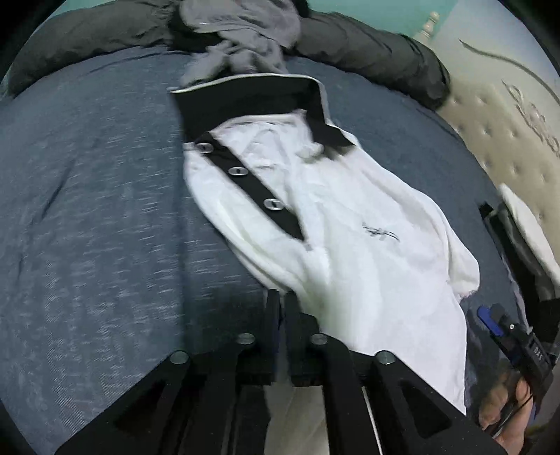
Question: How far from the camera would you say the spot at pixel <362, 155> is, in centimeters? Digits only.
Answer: 23.5

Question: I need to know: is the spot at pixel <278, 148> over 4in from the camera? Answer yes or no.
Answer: yes

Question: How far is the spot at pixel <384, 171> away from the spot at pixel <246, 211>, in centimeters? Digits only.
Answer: 17.5

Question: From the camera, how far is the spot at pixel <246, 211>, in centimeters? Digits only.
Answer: 15.6

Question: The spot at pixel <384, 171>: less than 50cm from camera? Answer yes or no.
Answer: yes

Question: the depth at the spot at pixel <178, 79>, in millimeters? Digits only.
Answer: 260

